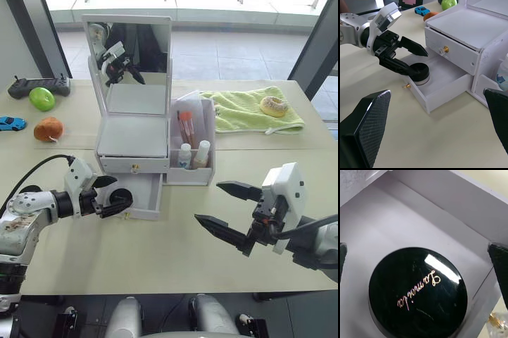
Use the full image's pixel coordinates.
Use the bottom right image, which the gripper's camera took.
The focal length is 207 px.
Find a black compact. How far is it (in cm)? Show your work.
Location: (415, 294)
Opposite edges: (370, 302), (466, 291)
Apparent span = √((466 − 370)² + (302 − 291)²) = 97 px
Physical span ≈ 4.1 cm
Distance from the camera = focal length × physical span ÷ apparent span = 207 × 4.1 ÷ 97 = 8.7 cm
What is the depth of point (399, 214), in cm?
18.0
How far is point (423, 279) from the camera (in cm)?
8.8
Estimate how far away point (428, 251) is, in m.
0.10
